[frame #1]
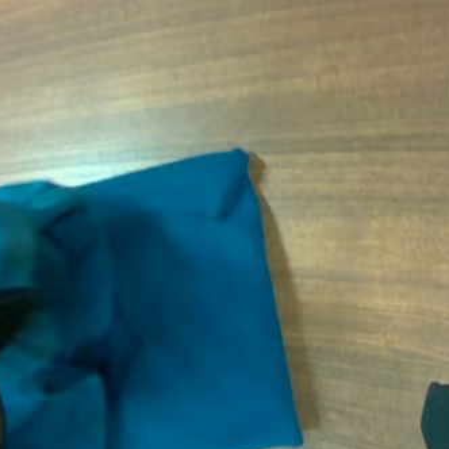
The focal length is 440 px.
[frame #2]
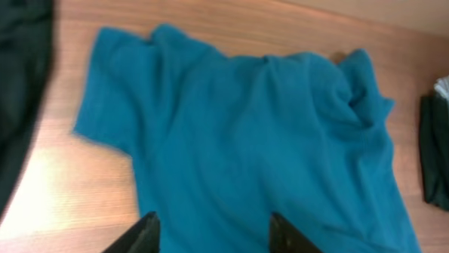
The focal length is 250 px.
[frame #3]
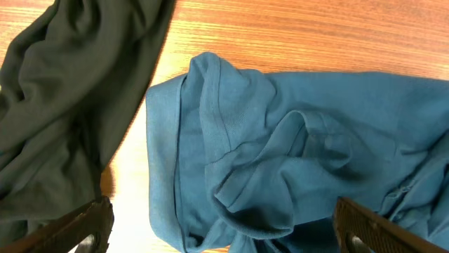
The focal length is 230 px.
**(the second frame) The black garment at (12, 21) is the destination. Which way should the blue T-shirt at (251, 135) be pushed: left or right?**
left

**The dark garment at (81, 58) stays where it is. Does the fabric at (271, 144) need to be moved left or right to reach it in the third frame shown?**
left

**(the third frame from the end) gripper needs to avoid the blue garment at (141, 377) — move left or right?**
right

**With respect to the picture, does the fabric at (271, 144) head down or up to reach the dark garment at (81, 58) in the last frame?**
up

